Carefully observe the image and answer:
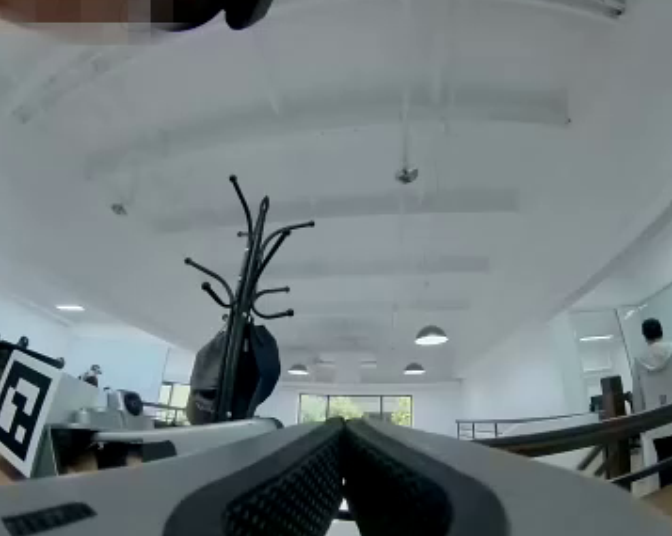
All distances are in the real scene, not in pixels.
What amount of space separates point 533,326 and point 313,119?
4.140 m

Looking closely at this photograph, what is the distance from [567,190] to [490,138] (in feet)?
3.595

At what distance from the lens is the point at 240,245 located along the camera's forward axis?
451.7 cm

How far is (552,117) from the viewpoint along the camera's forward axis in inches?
95.01

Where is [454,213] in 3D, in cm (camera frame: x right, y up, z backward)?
(167.9, 78.3, -382.9)

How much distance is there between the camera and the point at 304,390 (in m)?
6.916

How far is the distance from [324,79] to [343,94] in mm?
239

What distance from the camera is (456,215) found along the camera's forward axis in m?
3.845

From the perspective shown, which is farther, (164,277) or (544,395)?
(164,277)

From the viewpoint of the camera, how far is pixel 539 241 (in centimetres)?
327.2

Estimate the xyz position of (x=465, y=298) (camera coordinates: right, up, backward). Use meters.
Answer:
(2.626, -0.603, -5.426)

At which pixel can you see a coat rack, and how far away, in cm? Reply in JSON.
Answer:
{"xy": [240, 299], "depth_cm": 80.2}

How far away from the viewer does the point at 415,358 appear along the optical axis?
6.476 metres

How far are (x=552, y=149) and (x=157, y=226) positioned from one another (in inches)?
226.00

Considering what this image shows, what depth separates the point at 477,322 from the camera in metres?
5.452

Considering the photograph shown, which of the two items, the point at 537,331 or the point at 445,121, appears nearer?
the point at 445,121

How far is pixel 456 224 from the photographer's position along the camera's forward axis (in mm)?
4000

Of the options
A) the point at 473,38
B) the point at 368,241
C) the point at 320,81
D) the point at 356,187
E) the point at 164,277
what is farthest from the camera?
the point at 164,277
